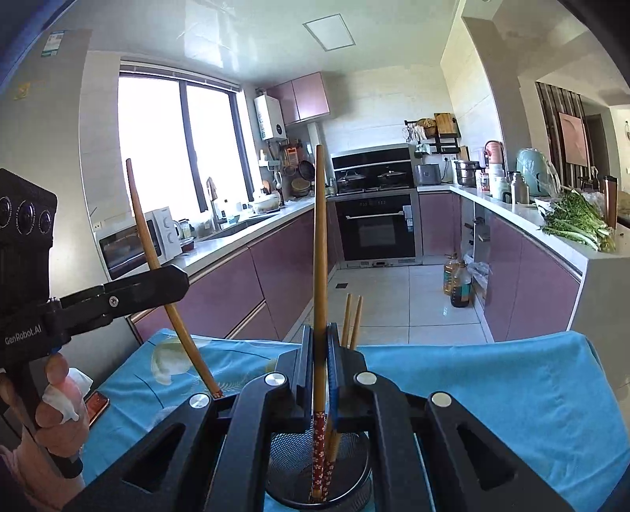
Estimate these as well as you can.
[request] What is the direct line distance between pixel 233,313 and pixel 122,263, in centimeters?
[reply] 57.0 centimeters
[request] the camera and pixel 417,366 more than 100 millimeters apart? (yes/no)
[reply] Yes
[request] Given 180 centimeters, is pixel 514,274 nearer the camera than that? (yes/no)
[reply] Yes
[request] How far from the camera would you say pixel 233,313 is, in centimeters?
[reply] 108.0 centimeters
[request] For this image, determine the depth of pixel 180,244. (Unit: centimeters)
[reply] 111.7 centimeters
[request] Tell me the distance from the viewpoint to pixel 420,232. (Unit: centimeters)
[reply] 224.9 centimeters
